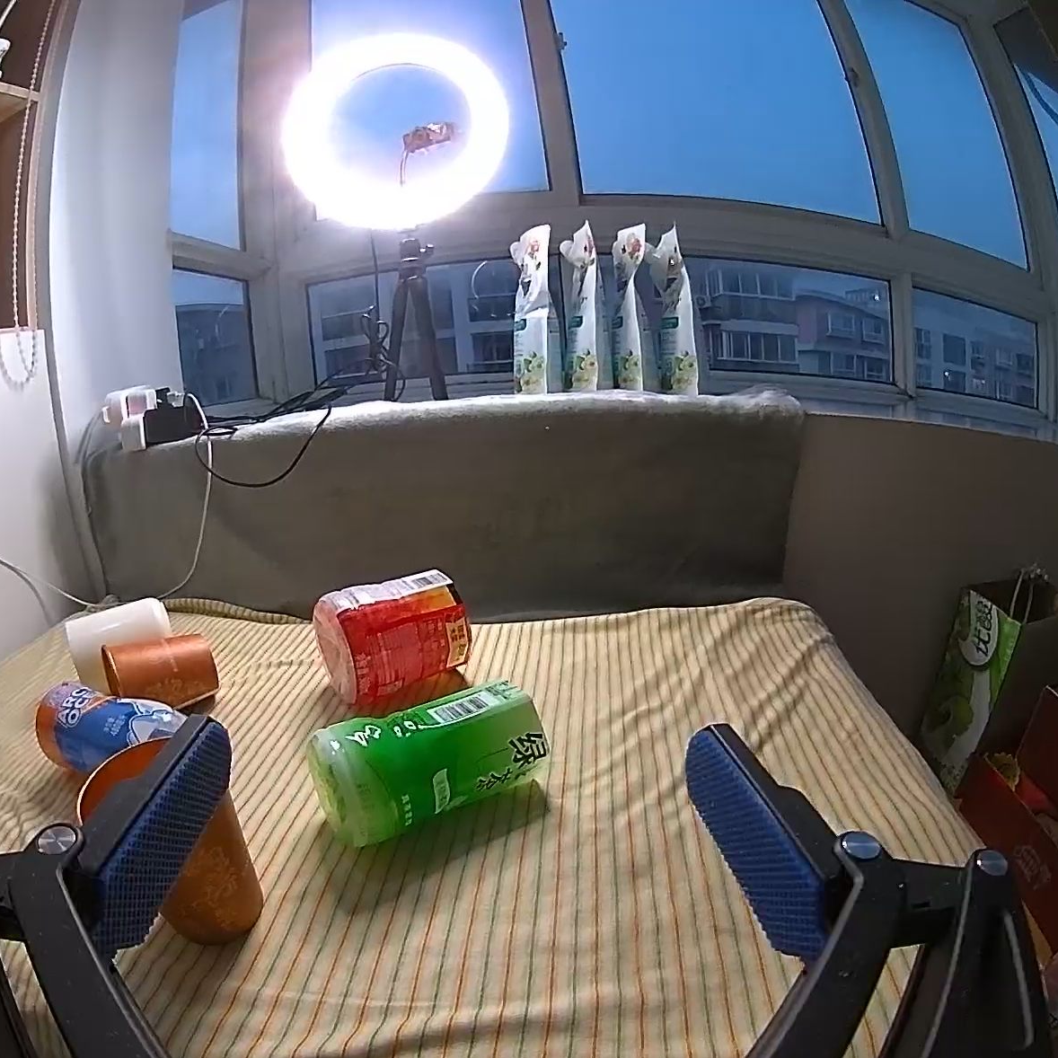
| the red bottle pack seen at (x=393, y=643) real width | 2.9 inches |
| the red bottle pack seen at (x=393, y=643) major axis length | 4.2 inches |
| the worktop camera range | 8.3 inches |
| camera proximity the green bottle pack seen at (x=429, y=764) vs the red bottle pack seen at (x=393, y=643) | the green bottle pack |
